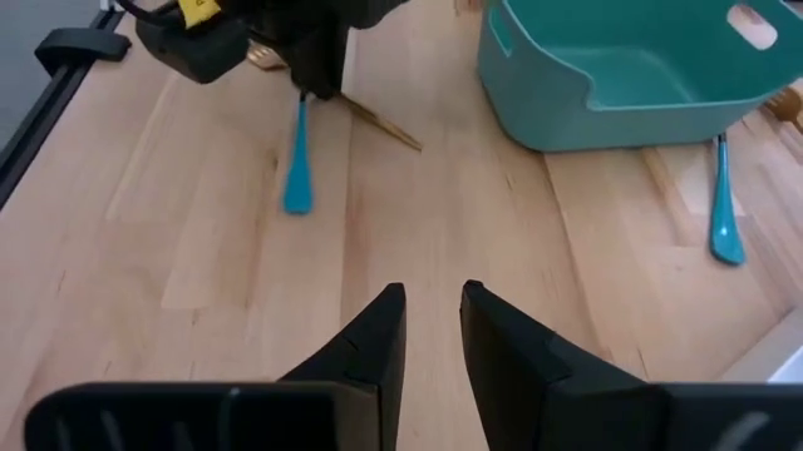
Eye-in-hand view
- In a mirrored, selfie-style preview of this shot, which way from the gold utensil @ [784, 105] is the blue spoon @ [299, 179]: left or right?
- Right
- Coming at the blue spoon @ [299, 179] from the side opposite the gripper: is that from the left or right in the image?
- Left
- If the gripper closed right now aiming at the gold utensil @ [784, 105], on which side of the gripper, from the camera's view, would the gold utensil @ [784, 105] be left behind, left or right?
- Right
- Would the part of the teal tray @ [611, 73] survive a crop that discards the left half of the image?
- Yes
